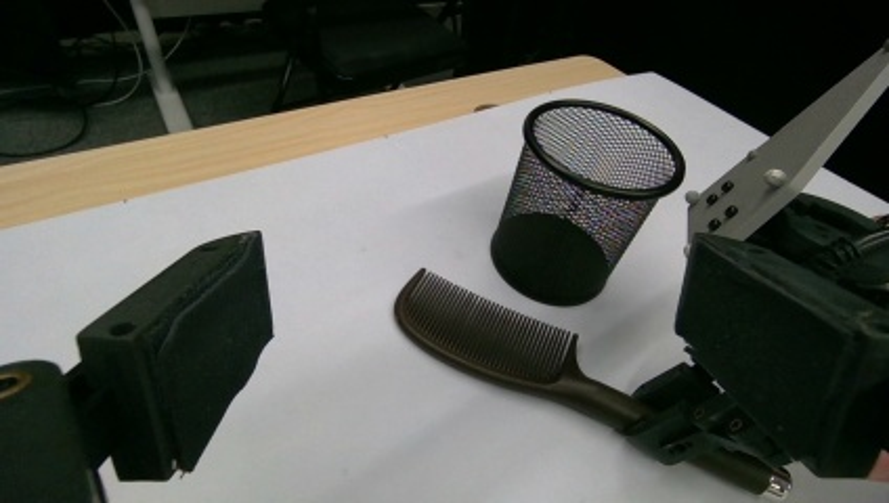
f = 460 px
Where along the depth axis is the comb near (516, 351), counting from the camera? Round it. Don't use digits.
Ten inches.
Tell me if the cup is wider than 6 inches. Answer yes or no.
No.
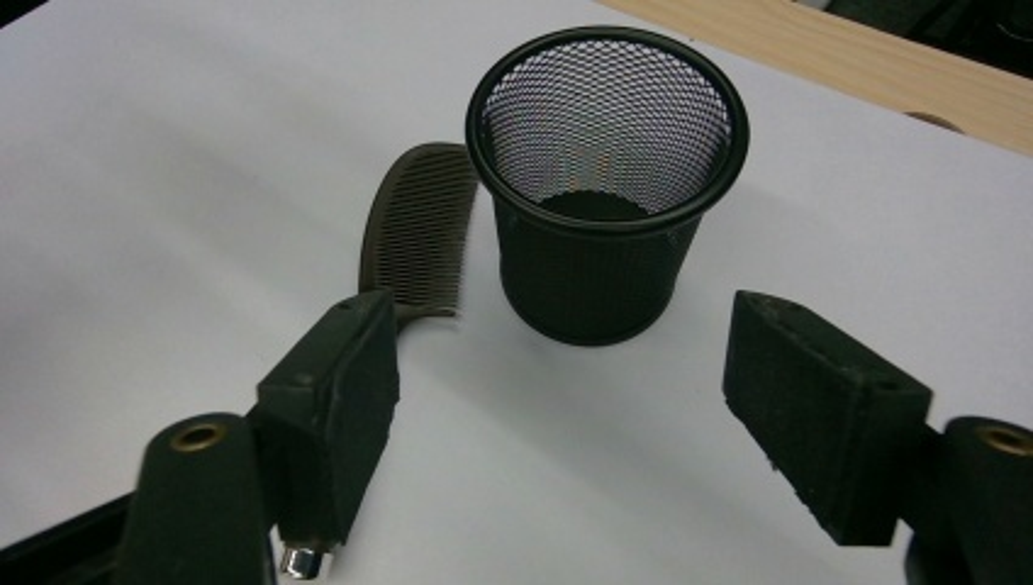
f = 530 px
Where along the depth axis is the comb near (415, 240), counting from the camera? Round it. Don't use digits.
Ten inches.
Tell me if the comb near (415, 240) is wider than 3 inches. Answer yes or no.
No.
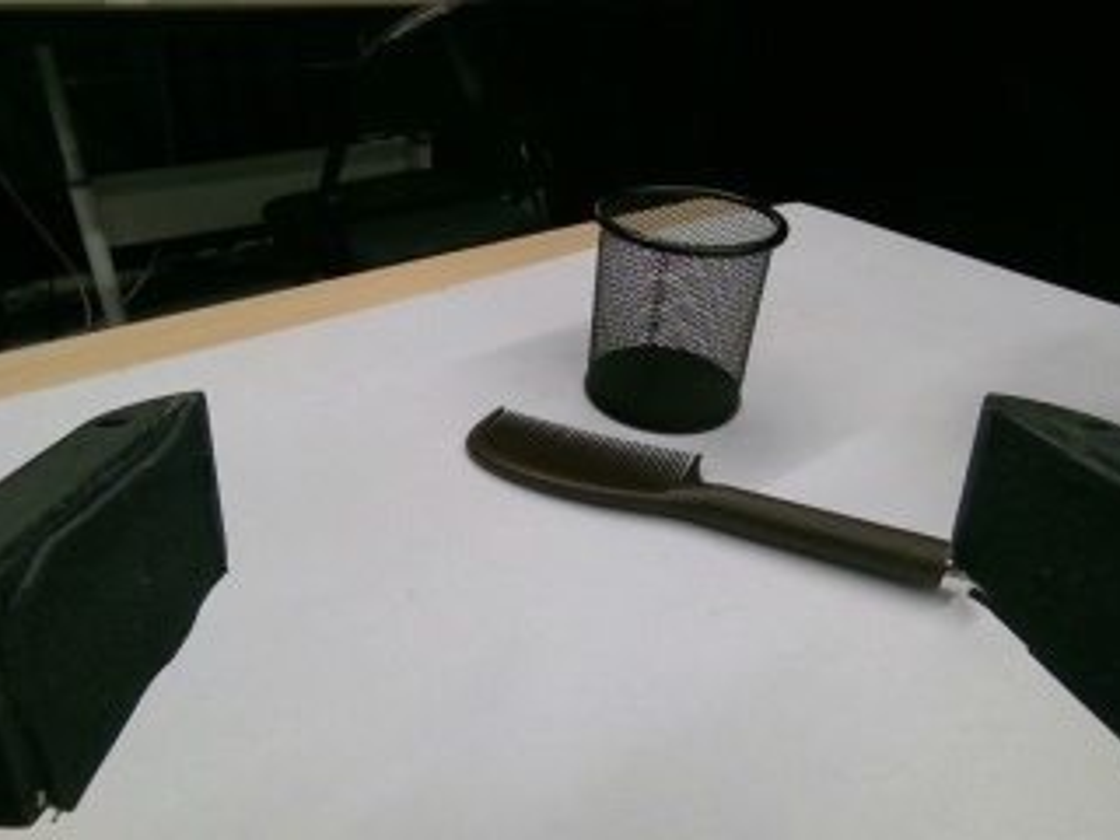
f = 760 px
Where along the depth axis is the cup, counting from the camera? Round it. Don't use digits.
Fourteen inches.
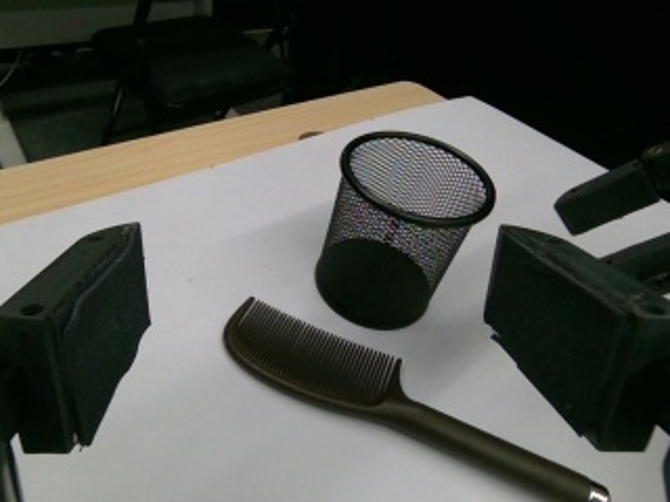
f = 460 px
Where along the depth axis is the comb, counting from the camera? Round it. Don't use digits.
Eleven inches.
